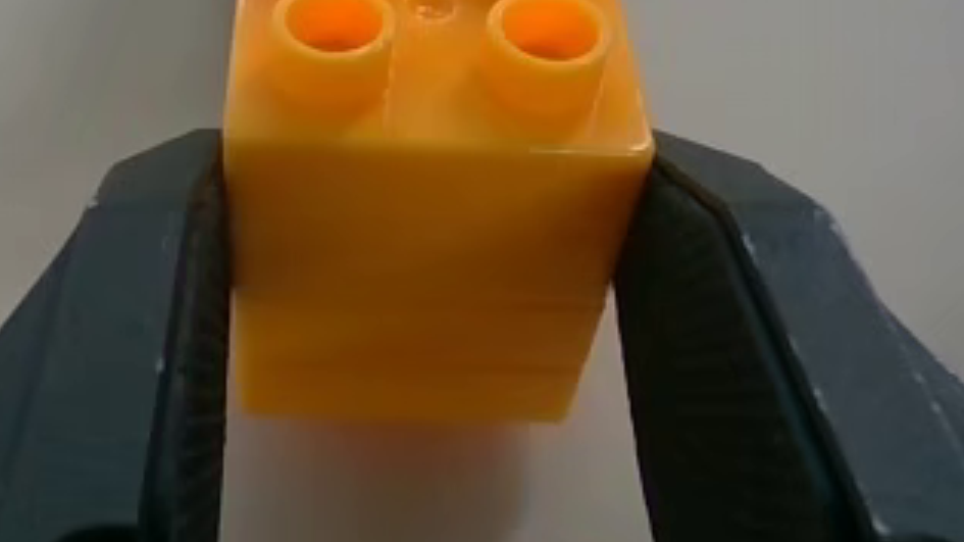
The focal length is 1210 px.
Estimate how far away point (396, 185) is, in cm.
9.1
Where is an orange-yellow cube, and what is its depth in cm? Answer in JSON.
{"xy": [439, 142], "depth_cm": 8.8}
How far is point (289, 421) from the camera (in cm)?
10.3
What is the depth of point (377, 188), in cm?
9.1
